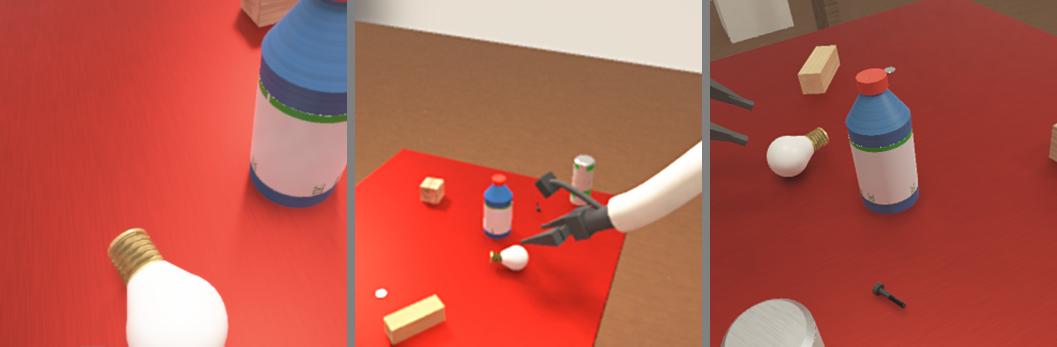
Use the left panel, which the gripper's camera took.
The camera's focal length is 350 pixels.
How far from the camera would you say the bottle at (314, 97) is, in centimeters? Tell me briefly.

Somewhere near 16.4 centimeters.

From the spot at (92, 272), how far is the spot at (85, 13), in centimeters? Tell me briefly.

Roughly 32.3 centimeters in a straight line.

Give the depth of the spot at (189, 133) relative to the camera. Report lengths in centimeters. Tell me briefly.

29.8 centimeters from the camera.

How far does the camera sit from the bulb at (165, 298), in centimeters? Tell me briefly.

16.7 centimeters or so.

